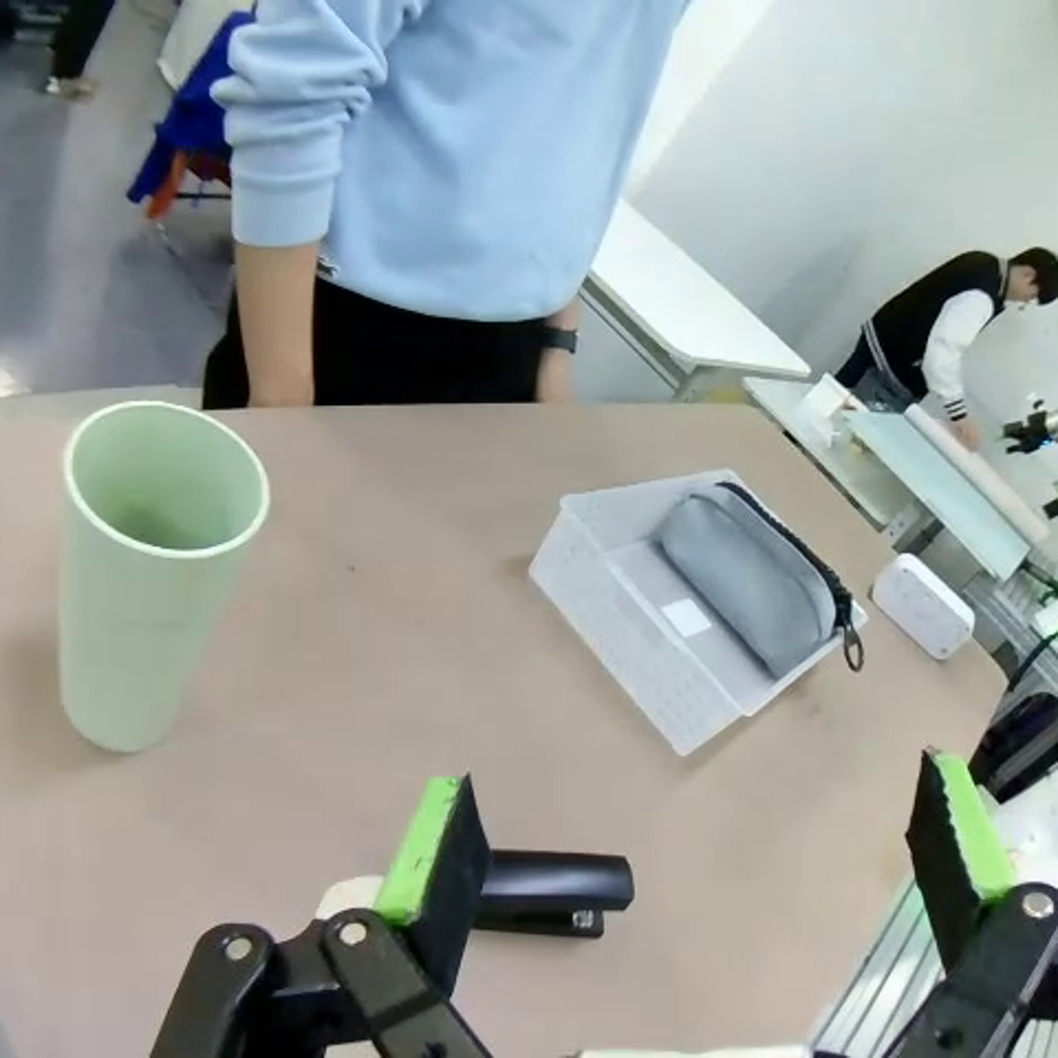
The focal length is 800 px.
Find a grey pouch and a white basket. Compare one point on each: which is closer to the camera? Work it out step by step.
Grey pouch: at (757, 574), depth ≈ 72.2 cm
White basket: at (600, 563), depth ≈ 57.9 cm
Depths: 57.9 < 72.2
Closer: white basket
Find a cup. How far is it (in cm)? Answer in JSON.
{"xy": [164, 483], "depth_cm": 31.6}
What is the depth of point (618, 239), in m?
1.608
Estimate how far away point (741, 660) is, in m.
0.714
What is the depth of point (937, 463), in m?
2.174
